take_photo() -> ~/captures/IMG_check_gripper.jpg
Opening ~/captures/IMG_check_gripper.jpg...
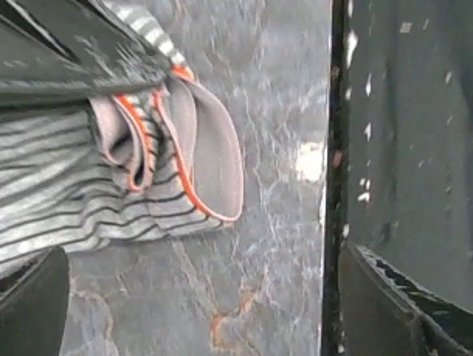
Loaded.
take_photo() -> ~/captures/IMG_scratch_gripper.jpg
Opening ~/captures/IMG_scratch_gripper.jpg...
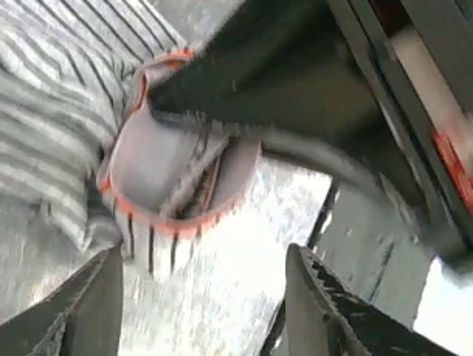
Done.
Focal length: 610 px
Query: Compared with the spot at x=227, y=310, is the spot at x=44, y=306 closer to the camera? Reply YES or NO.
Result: YES
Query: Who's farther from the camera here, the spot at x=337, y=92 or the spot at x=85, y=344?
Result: The farther one is the spot at x=337, y=92.
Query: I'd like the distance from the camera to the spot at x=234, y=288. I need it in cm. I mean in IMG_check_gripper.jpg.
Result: About 24 centimetres from the camera.
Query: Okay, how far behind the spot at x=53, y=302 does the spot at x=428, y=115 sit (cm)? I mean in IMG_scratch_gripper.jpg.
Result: Estimated 4 centimetres.
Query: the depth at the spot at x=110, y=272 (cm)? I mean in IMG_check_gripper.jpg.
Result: About 24 centimetres.
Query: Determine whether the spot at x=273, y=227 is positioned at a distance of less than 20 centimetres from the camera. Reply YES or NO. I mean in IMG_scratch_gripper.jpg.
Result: NO
